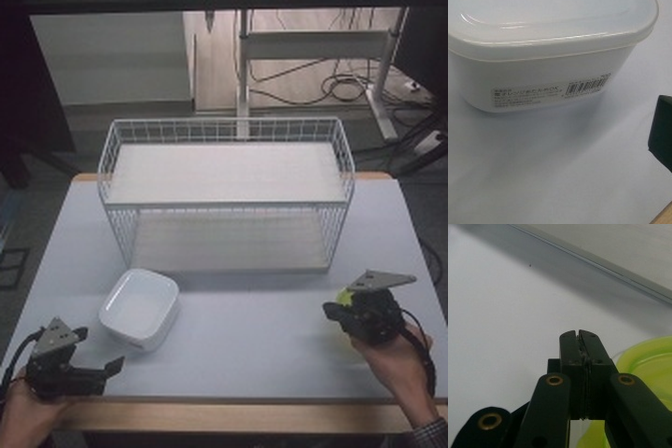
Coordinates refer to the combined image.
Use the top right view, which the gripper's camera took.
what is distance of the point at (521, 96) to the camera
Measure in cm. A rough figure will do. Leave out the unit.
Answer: 13
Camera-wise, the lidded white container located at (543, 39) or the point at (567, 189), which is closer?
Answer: lidded white container located at (543, 39)
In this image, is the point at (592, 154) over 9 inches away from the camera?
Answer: No
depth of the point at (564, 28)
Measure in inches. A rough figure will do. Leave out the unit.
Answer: 4
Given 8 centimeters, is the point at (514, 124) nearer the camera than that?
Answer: No
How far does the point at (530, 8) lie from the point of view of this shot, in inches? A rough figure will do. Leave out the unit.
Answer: 4
